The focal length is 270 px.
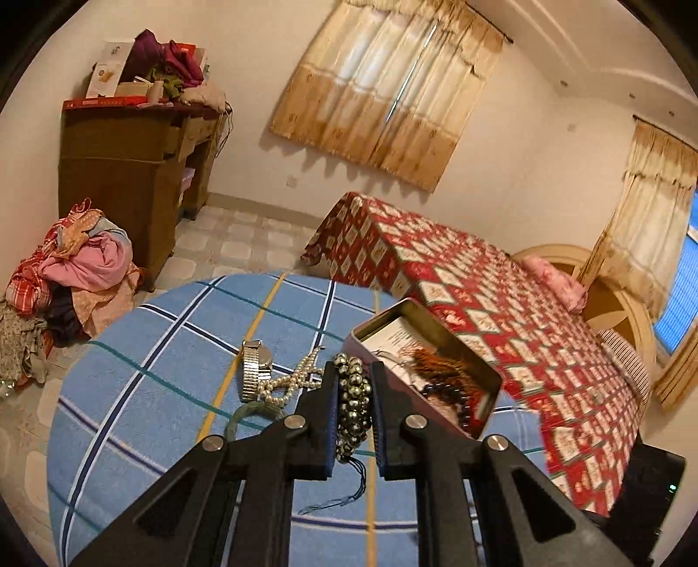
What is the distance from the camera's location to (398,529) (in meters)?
0.171

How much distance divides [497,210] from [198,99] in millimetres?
2789

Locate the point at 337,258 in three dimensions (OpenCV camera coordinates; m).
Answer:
(-0.068, -0.195, 1.236)

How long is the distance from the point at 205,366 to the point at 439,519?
25.2 cm

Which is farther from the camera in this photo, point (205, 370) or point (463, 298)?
point (463, 298)

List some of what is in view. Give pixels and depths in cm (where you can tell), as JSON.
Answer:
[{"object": "red patterned bed", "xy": [502, 297]}, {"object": "wooden cabinet", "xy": [118, 175]}, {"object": "watch", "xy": [253, 371], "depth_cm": 24.2}, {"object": "pink tin box", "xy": [436, 332], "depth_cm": 39.8}, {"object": "pearl necklace", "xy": [284, 386]}]

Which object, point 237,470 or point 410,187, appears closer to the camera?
point 237,470

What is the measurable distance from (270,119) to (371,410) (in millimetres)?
2098

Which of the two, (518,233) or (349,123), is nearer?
(349,123)

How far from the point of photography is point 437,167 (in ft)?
6.695

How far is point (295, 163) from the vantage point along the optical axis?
1.852m

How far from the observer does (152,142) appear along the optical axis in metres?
0.620

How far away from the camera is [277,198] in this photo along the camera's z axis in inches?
78.68

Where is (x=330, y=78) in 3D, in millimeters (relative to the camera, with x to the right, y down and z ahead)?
(-158, -1587, 1426)

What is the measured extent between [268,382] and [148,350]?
129 mm

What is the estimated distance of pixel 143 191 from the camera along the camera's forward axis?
71.2 centimetres

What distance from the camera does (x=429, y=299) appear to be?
2.040ft

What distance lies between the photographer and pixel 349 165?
1.963 meters
